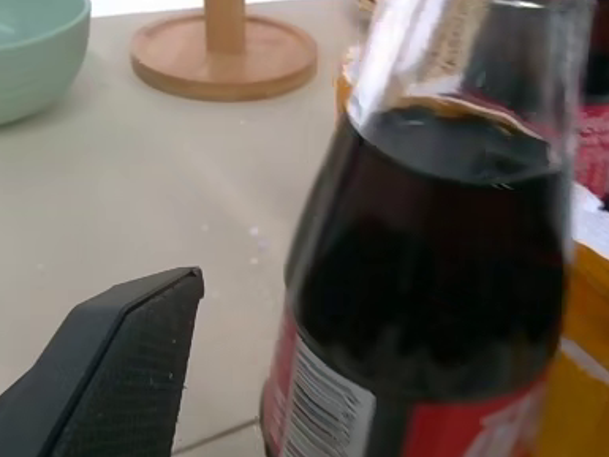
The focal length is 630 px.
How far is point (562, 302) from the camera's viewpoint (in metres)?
0.109

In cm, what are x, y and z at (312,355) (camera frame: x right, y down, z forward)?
(0.1, 2.2, 10.8)

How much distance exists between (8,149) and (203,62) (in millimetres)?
142

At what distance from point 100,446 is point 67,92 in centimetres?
38.7

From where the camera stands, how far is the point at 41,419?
63 mm

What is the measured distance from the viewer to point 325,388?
10.8 cm

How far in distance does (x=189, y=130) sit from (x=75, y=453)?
0.335m

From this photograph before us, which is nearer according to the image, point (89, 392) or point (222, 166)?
point (89, 392)

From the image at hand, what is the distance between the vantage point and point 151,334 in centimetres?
8.3

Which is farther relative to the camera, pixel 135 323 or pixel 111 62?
pixel 111 62

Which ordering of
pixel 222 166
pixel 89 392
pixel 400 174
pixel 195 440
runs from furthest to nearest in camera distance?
1. pixel 222 166
2. pixel 195 440
3. pixel 400 174
4. pixel 89 392

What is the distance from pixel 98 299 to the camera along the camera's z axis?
0.272 ft

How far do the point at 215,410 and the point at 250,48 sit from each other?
0.315 m

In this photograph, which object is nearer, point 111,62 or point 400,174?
point 400,174

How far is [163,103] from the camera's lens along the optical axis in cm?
41.1

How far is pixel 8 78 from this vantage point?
1.126ft

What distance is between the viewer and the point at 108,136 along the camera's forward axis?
374 millimetres

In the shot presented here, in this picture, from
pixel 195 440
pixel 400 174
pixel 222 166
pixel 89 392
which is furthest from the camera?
pixel 222 166

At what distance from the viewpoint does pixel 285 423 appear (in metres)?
0.121

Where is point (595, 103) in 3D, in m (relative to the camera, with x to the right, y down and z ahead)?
(0.077, -0.033, 0.160)

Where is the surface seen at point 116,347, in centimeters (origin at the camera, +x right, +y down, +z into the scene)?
(-2.1, 1.3, 7.2)
